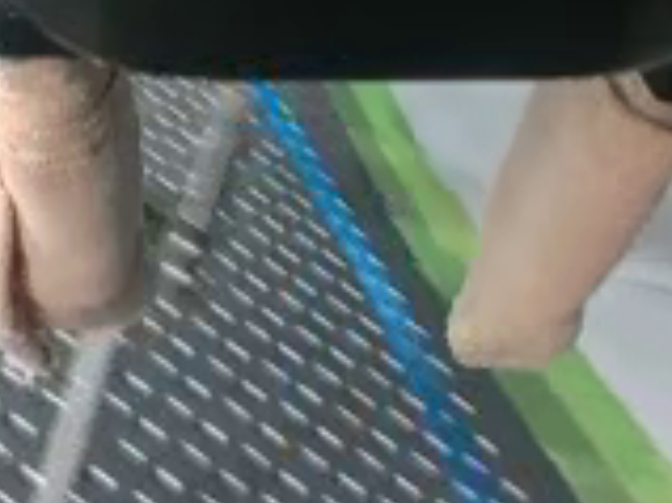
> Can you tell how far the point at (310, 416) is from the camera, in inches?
Approximately 16.7 in.
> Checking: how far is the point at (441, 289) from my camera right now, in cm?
Approximately 52.4 cm.
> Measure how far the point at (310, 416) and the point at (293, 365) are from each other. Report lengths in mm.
I'd say 26 mm.
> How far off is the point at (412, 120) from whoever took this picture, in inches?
Approximately 25.8 in.
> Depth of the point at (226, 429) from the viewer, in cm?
Depth: 40.5 cm.
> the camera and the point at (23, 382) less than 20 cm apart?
No
